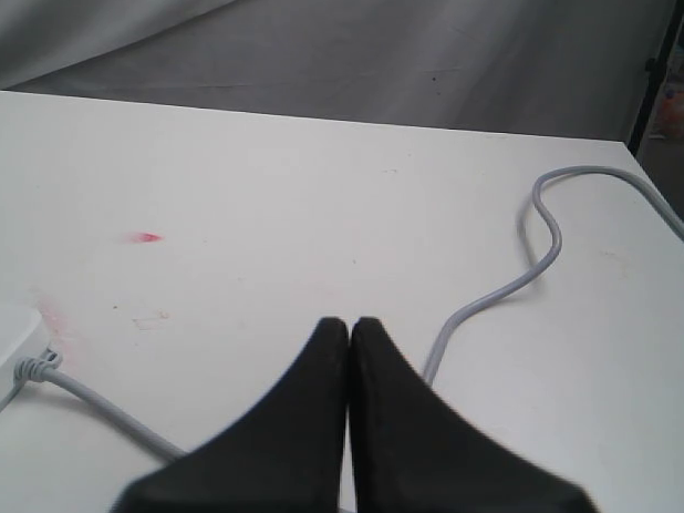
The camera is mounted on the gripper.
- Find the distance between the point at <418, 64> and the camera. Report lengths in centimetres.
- ~120.1 cm.
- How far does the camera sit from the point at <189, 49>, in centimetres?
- ~119.2 cm.
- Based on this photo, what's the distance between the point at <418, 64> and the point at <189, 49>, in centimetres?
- ~50.7 cm.
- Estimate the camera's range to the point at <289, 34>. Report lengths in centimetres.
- ~116.8 cm.
